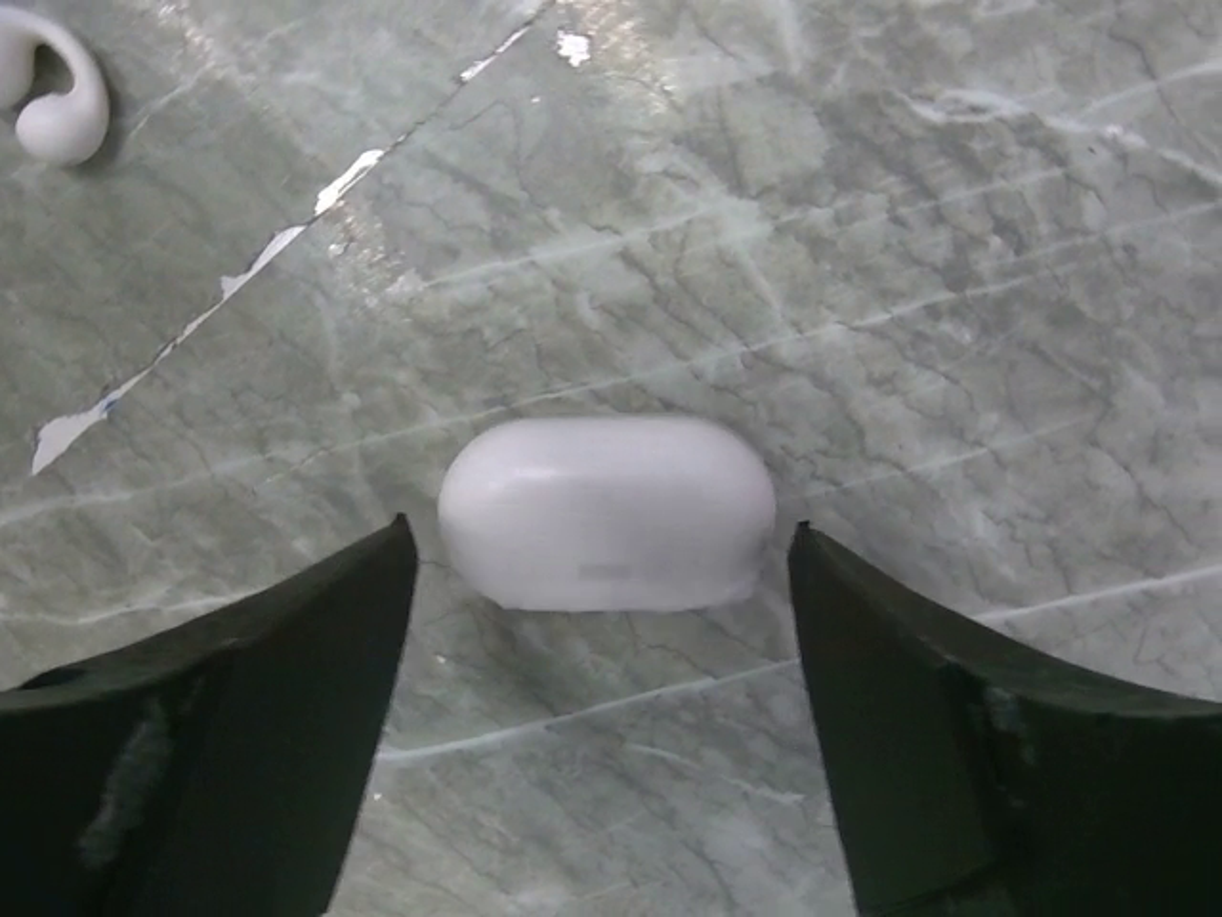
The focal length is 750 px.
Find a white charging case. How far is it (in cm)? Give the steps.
Position in the image: (608, 499)
Edges: (438, 512), (774, 512)
Size in the image = 774 - 438 = 336 px
Actual size ~ 6.8 cm
Depth = focal length * actual size / size in the image = 750 * 6.8 / 336 = 15.2 cm
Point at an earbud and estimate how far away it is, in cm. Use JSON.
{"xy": [54, 106], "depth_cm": 14.0}
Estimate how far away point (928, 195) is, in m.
0.147
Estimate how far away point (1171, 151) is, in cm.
14.4
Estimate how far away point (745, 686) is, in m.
0.179
